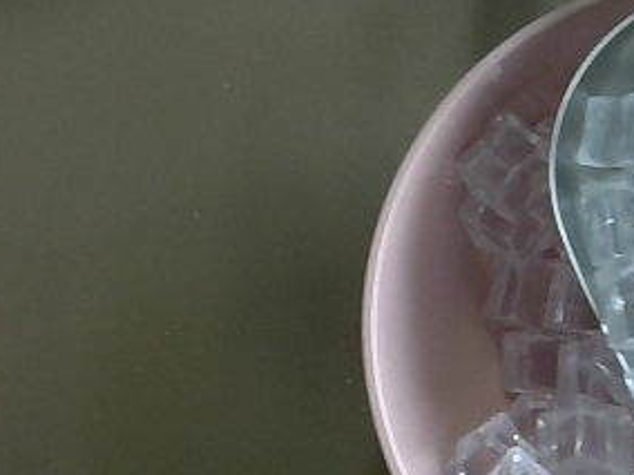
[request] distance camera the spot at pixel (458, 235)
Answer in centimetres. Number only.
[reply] 32.6
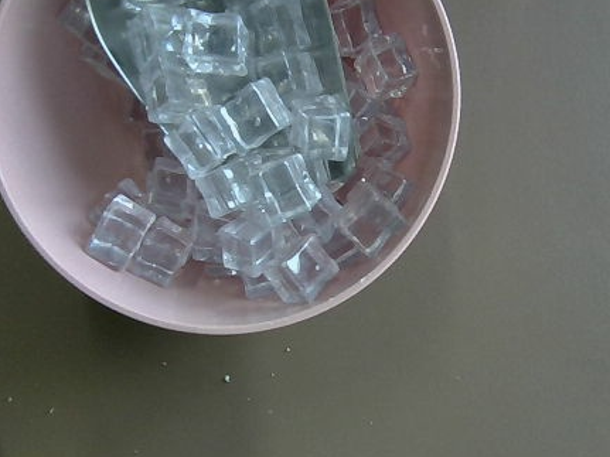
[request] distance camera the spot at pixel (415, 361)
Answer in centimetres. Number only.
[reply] 36.0
